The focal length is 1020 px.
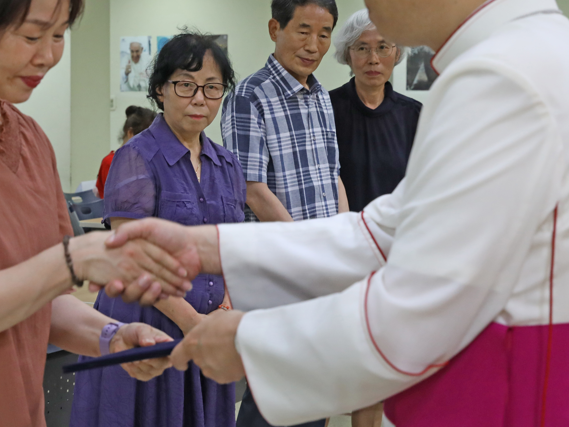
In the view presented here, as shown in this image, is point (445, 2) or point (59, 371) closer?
point (445, 2)

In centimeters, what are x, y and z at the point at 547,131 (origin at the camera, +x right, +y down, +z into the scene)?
(31, -10, 124)

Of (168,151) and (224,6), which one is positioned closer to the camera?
(168,151)

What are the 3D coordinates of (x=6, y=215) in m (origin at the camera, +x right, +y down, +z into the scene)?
(-0.46, 0.00, 1.64)

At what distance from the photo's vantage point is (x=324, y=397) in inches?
52.3

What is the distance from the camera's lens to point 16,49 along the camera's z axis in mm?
1581

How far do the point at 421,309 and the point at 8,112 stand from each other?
913 mm

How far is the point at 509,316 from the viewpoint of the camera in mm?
1294

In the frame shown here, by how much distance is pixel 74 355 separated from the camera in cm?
378

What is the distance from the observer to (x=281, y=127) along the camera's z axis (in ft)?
12.4

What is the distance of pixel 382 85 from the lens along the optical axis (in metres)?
4.28

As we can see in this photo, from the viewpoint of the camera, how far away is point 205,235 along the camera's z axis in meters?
1.67

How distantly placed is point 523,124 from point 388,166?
10.0 feet

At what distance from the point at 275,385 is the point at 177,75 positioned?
1976mm

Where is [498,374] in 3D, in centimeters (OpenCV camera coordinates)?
(27, 20, 131)

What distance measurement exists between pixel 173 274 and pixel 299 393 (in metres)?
0.43

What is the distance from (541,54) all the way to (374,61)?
293 cm

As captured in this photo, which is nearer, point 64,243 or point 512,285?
point 512,285

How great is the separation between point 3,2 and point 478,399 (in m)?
0.90

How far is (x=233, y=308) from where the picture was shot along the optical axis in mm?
1747

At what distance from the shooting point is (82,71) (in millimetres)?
9845

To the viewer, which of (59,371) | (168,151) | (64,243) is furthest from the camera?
(59,371)

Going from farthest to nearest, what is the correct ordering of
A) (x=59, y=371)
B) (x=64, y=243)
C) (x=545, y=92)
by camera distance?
(x=59, y=371) > (x=64, y=243) > (x=545, y=92)
